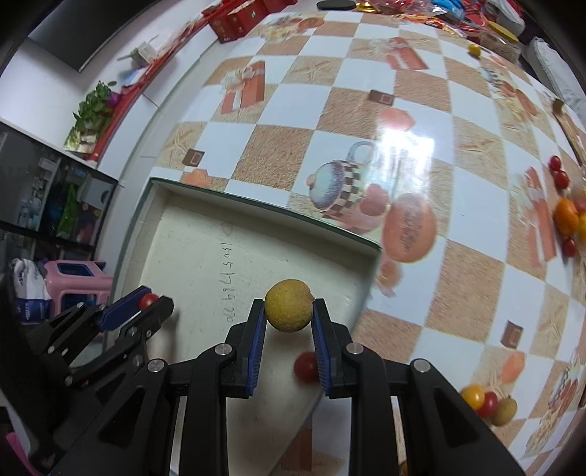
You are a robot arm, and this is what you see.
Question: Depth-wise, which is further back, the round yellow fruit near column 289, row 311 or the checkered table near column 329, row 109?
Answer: checkered table

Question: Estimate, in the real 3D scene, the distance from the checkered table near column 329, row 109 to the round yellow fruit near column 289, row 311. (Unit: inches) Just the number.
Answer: 7.3

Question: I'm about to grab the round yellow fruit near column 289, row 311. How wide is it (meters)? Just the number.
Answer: 0.024

